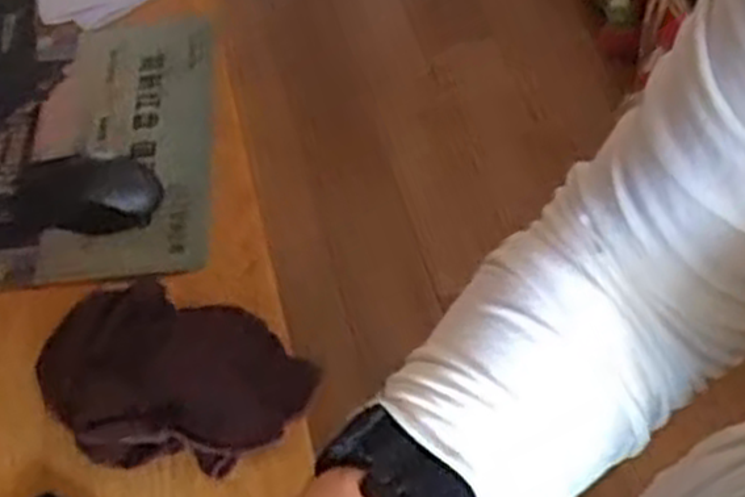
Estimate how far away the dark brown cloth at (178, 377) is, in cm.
63.9
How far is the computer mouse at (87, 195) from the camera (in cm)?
76.9
